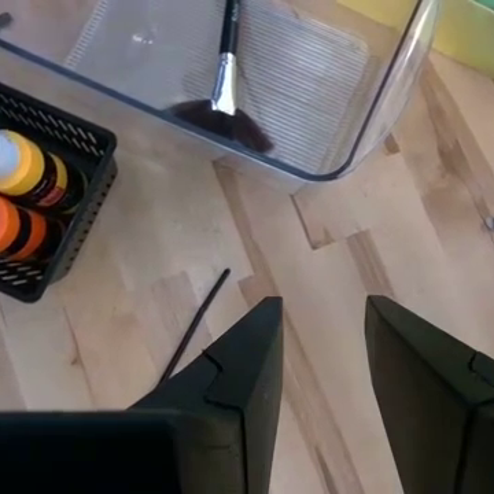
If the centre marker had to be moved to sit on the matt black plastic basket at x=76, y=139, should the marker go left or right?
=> left
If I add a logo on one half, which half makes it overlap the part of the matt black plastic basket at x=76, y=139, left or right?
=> left
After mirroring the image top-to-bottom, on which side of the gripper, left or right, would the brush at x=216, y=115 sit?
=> left
